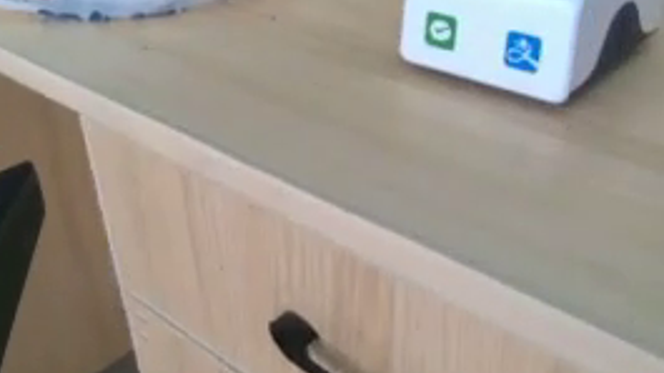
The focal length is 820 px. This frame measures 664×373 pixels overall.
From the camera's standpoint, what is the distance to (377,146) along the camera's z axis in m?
0.375

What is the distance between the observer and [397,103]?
16.16 inches

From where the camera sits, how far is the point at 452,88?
42.1 cm

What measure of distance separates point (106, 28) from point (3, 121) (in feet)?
2.700

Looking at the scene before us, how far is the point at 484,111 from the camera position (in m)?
0.399

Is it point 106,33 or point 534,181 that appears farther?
point 106,33

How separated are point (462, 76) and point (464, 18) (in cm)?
2.8

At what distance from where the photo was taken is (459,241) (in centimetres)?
31.2

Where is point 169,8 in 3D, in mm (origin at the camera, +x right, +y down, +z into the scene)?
(-104, -114, 527)

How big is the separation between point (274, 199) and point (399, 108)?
0.084 metres

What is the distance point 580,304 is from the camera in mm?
280

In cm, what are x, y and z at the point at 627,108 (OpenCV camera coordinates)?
(14.0, -3.7, 39.3)

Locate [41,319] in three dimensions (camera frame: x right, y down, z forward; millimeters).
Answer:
(-508, 232, 1415)

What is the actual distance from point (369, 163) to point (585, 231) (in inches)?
3.81

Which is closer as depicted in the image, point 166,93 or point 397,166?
point 397,166

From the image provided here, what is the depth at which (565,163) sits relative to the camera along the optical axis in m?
0.356

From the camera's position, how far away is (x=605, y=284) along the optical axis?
0.288 meters

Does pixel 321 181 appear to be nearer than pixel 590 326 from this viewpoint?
No

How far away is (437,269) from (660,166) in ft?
0.374

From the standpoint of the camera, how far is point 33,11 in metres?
0.533

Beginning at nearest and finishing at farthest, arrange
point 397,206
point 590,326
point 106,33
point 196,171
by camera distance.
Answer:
1. point 590,326
2. point 397,206
3. point 196,171
4. point 106,33

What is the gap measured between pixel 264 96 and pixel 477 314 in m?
0.175

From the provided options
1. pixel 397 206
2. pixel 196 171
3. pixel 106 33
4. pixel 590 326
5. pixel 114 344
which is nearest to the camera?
pixel 590 326
